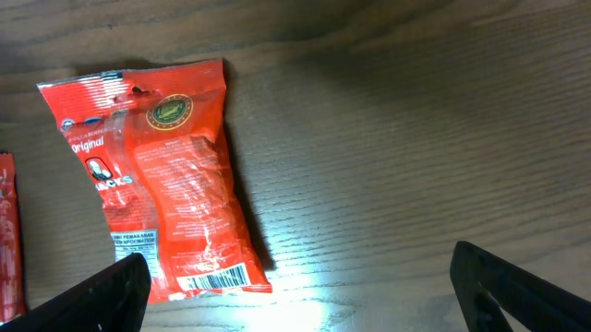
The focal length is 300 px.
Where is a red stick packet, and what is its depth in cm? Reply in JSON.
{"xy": [138, 116], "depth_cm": 18.2}
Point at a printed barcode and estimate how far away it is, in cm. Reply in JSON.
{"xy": [228, 278], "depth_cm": 19.2}
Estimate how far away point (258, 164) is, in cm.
21.0
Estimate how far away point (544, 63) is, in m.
0.192
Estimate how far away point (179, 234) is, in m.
0.186
